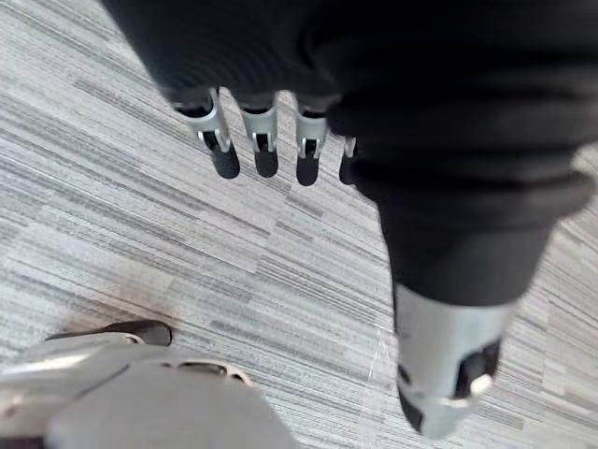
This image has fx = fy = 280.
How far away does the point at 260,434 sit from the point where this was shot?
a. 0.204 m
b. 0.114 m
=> a
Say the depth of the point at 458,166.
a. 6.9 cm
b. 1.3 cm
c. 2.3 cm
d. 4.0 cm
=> d
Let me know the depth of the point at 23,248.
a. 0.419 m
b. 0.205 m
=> a
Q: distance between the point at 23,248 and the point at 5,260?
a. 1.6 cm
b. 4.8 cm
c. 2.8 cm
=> c
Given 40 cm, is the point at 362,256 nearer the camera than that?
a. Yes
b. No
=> b
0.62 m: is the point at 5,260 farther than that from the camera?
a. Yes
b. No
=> b
